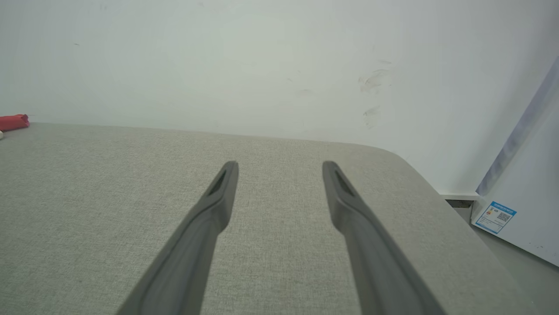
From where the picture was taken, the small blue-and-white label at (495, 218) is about 65.7 cm away.
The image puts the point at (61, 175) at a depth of 29.9 cm.
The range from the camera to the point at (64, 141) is 39.3 cm.
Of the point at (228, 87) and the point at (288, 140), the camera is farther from the point at (228, 87).
